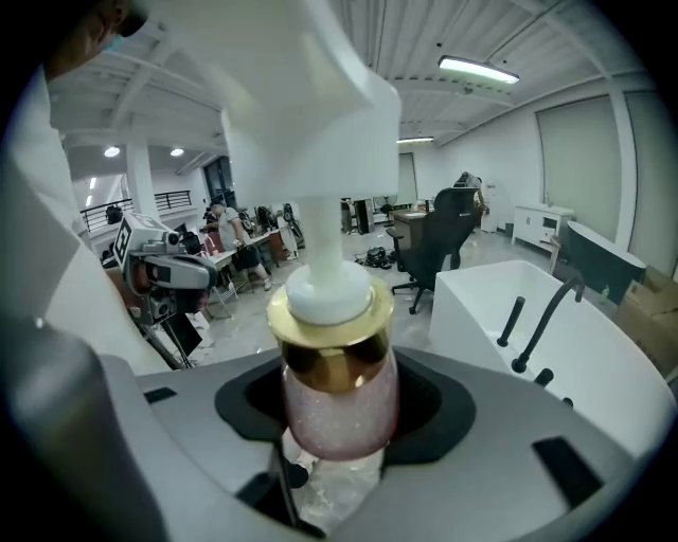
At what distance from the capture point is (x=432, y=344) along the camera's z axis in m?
1.05

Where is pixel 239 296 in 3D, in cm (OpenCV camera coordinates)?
(-175.1, 47.2, 247.6)

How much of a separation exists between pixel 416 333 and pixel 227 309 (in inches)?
91.63

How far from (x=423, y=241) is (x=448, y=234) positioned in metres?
0.19

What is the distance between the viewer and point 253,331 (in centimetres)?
161.9

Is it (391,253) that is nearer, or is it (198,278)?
(198,278)

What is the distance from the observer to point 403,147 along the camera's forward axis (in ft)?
14.83

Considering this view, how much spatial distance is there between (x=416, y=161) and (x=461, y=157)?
5.071 feet

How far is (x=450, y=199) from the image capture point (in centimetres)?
81.7

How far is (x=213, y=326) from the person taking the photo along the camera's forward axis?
1805 millimetres

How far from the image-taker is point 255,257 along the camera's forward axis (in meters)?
2.69

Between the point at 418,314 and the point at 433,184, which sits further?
the point at 433,184

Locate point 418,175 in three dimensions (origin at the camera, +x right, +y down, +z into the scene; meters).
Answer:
(2.710, -3.310, 4.809)

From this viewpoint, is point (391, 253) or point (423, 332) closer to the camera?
point (423, 332)

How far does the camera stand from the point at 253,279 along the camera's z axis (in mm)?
2949

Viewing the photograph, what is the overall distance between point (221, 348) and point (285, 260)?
255.5 centimetres

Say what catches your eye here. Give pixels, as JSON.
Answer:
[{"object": "pink glitter bottle", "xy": [340, 398]}]

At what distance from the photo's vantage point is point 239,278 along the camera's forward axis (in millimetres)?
2560
